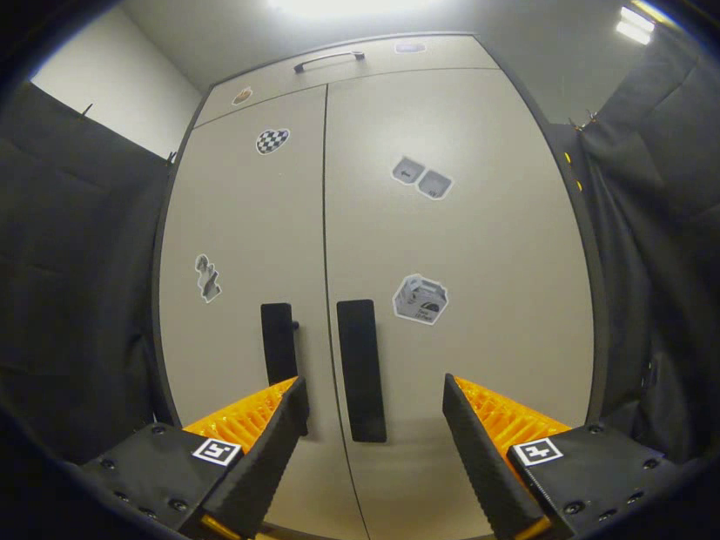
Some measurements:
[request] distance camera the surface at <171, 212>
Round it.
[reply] 0.34 m
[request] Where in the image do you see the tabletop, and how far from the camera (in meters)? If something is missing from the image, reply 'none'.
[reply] none
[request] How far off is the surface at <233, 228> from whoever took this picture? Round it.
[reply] 0.30 m
